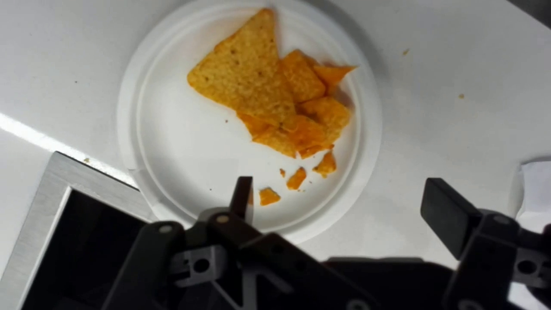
Could you work out the distance between the surface at (325, 124) and the white plate at (181, 129) (m)? Format: JSON
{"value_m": 0.087}
Depth reading at the white plate at (181, 129) (m)? Format: JSON
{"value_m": 0.191}
i need the depth for the surface at (15, 156)
[m] Format: JSON
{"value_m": 0.194}
Give the depth of the surface at (459, 221) relative to the camera. [m] Format: JSON
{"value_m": 0.129}
